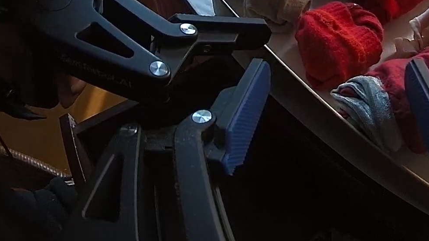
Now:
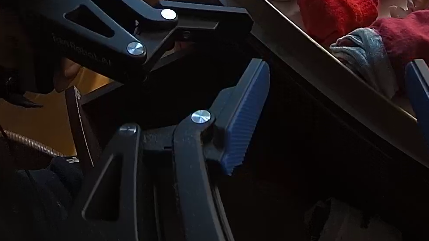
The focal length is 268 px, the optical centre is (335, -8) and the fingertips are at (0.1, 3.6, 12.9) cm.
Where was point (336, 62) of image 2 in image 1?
[336, 115]
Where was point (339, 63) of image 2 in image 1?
[340, 117]
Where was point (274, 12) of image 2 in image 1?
[269, 55]
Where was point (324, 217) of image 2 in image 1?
out of view
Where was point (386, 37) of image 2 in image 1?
[394, 95]
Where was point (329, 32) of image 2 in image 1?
[330, 75]
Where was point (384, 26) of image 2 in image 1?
[390, 79]
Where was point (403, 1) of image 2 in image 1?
[409, 30]
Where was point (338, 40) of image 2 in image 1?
[340, 87]
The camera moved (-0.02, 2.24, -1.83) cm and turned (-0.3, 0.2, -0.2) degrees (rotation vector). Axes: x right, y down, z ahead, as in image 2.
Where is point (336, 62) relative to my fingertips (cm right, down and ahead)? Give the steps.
Match in image 1: (336, 115)
Lens distortion: too large to triangulate
Depth ~ 13.8 cm
Right of the camera = (x - centre x) * depth / focal length = (336 - 335) * 13.8 / 268 = 0.1 cm
Down from the camera = (y - centre y) * depth / focal length = (62 - (-8)) * 13.8 / 268 = 3.6 cm
From the fingertips = (right, down, depth) - fingertips = (0.1, 3.6, 13.8) - (0.1, 3.6, 12.9) = (0.0, 0.0, 0.9) cm
Between the fingers? maybe
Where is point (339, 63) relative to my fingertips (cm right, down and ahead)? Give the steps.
Match in image 1: (340, 117)
Lens distortion: too large to triangulate
Depth ~ 13.7 cm
Right of the camera = (x - centre x) * depth / focal length = (339 - 335) * 13.7 / 268 = 0.2 cm
Down from the camera = (y - centre y) * depth / focal length = (63 - (-8)) * 13.7 / 268 = 3.6 cm
From the fingertips = (right, down, depth) - fingertips = (0.2, 3.6, 13.7) - (0.1, 3.6, 12.9) = (0.1, 0.0, 0.8) cm
Between the fingers? maybe
